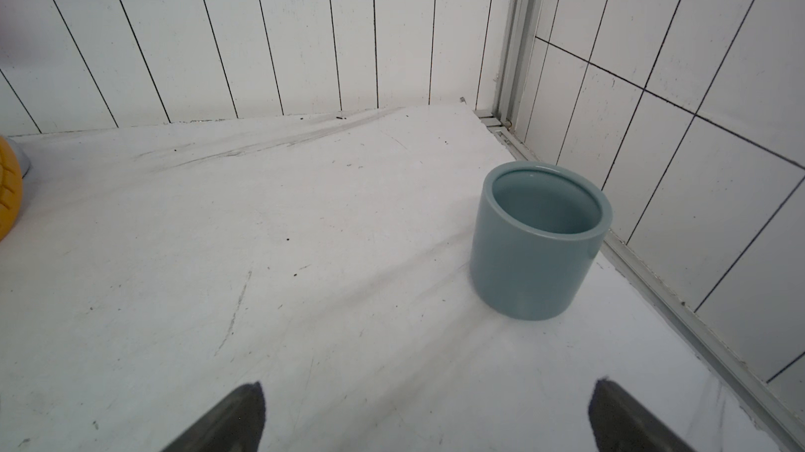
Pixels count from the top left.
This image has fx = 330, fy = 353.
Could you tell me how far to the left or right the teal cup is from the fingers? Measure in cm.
right 6.1

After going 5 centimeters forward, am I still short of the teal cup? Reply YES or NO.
YES

